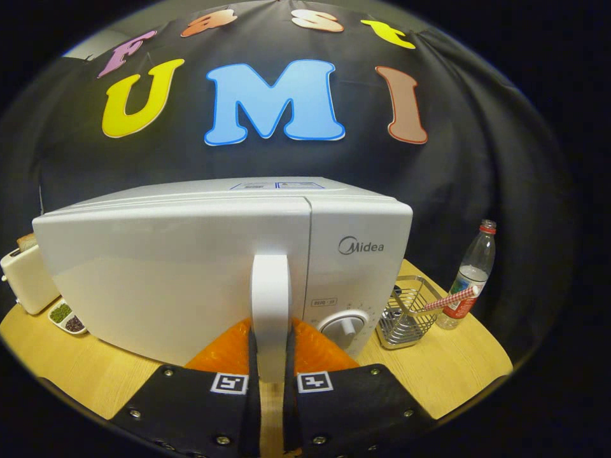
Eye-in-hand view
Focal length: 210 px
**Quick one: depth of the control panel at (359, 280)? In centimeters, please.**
About 13.1 cm from the camera.

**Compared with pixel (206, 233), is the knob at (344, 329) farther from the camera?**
yes

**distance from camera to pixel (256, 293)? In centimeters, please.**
Maybe 10.0 cm.

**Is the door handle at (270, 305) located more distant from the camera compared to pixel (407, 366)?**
no

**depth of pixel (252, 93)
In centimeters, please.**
Looks like 40.1 cm.

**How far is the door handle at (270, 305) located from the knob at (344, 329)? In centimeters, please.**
I'd say 7.1 cm.

